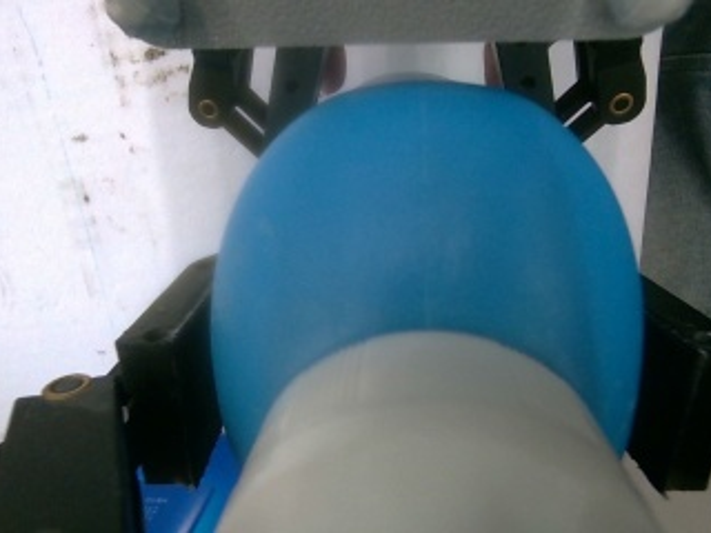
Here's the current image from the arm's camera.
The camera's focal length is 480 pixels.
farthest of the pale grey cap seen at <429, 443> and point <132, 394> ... Point <132, 394>.
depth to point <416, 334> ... 0.064m.
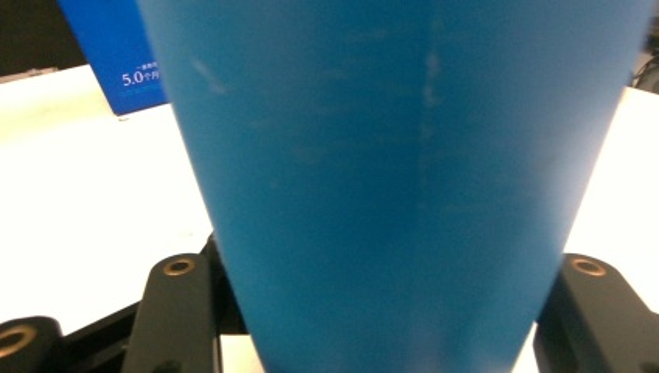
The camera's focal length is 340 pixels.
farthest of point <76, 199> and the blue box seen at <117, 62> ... The blue box seen at <117, 62>.
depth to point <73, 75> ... 0.428m.
